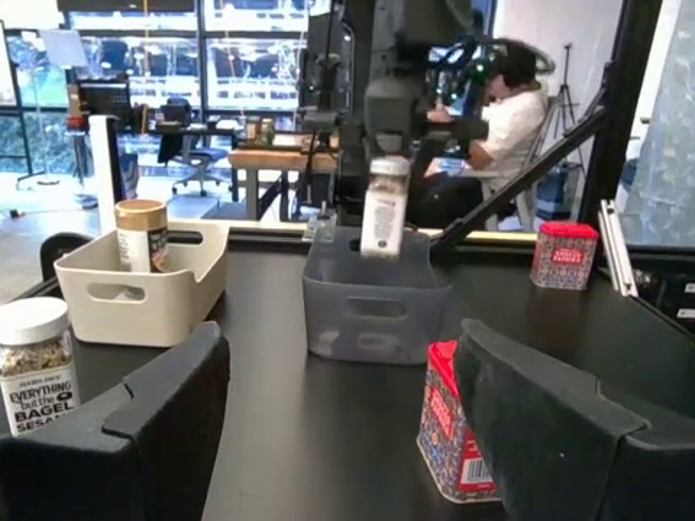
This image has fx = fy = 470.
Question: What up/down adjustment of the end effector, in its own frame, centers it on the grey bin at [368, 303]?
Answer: Down by 140 millimeters

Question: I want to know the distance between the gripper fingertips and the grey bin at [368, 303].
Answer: About 364 millimeters

